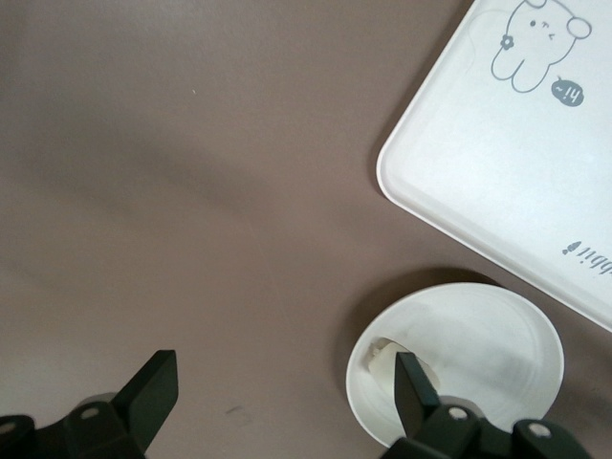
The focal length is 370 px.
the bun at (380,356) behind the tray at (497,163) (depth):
5.1 centimetres
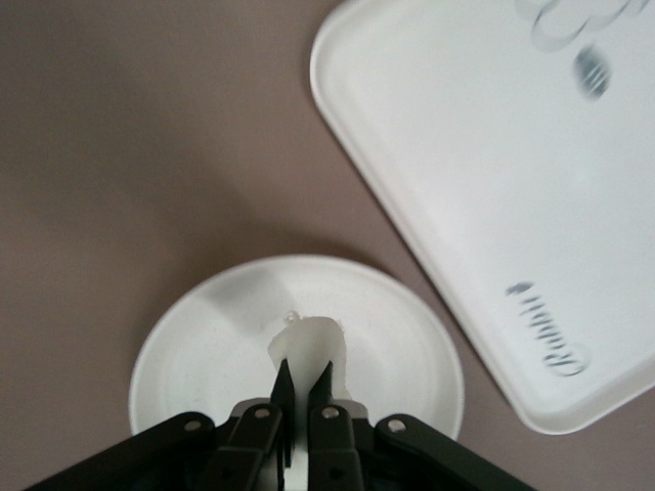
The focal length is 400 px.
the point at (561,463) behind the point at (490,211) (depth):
5.7 centimetres
